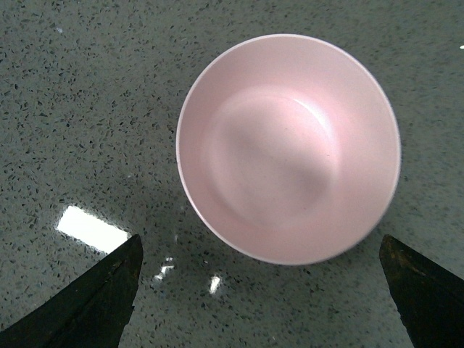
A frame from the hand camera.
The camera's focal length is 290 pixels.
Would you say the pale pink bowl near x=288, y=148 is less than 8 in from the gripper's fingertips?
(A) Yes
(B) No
A
